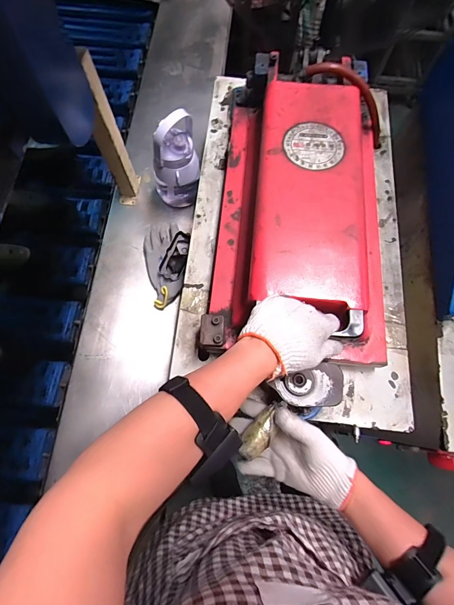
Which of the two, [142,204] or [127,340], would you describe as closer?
[127,340]

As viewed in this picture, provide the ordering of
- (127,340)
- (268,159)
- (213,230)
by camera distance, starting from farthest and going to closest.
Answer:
(127,340) > (213,230) > (268,159)

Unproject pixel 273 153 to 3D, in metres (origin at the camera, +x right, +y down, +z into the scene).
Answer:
(0.075, -0.238, 0.523)

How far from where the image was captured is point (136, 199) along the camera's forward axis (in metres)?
0.832

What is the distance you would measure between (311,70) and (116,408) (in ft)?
2.422

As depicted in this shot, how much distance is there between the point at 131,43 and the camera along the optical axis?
1.071 m

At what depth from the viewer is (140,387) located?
685 millimetres

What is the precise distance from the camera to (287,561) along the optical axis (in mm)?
305

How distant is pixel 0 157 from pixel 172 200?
1.520 feet

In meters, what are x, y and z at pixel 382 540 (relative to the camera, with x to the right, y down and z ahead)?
(0.188, 0.288, 0.397)

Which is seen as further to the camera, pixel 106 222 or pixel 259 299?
pixel 106 222

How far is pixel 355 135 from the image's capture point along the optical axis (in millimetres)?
539

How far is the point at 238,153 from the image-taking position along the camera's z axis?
2.108 ft

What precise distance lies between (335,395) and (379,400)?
0.393ft

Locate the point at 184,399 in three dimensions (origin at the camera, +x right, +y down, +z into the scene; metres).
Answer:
(-0.040, 0.091, 0.309)

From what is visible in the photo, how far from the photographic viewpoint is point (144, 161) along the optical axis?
88.6 cm

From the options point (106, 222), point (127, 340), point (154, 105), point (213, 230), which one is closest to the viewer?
point (213, 230)

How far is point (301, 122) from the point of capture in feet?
1.810

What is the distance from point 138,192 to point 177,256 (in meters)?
0.224

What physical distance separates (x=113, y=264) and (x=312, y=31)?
1303mm

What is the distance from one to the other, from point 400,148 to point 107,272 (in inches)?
30.00

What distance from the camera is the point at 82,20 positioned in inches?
43.19

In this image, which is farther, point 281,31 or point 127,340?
point 281,31
